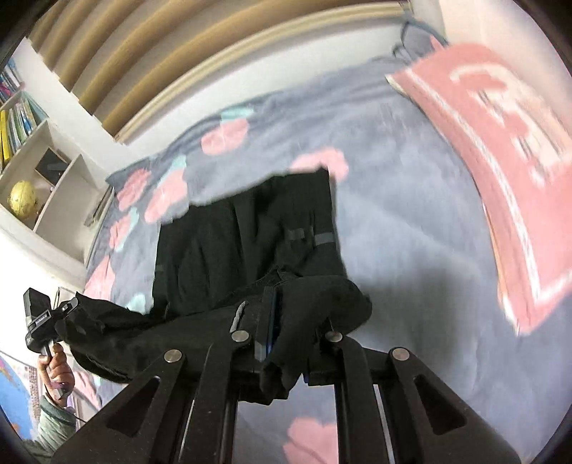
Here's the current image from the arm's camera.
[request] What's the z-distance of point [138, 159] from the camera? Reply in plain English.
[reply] Approximately 94 cm.
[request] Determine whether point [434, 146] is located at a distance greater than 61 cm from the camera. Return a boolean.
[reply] false
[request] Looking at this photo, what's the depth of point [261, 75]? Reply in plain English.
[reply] Around 66 cm.
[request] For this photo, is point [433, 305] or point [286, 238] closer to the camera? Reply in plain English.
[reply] Point [433, 305] is closer to the camera.
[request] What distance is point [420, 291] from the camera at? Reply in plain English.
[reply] Approximately 28 cm.
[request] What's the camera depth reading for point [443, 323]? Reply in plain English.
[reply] Depth: 24 cm.
